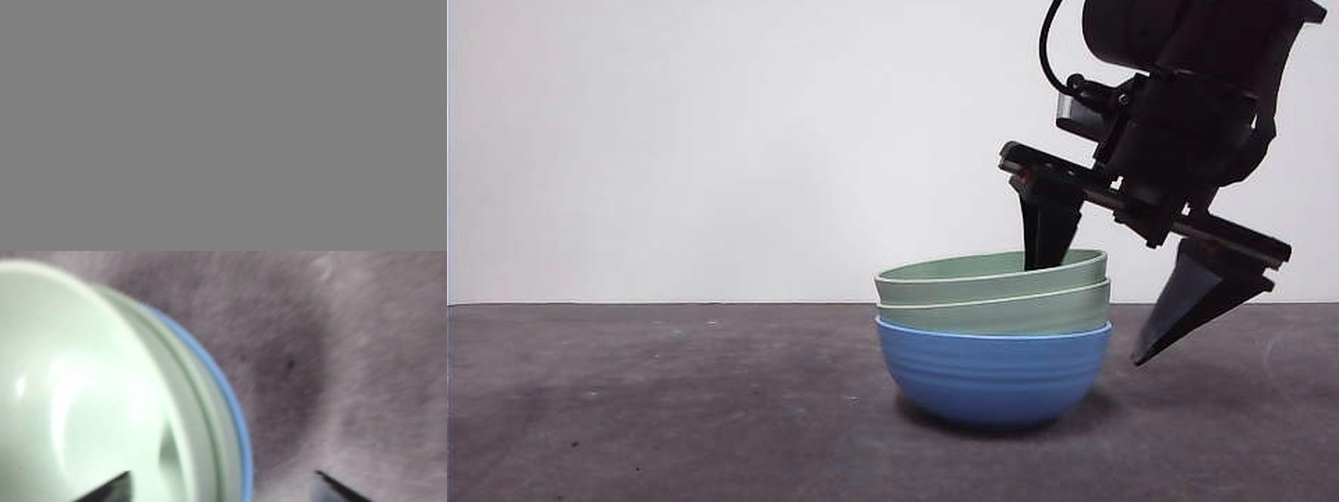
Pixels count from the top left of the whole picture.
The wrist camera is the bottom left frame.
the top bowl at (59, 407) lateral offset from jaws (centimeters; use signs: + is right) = -8.1
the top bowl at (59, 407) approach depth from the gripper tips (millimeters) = 45
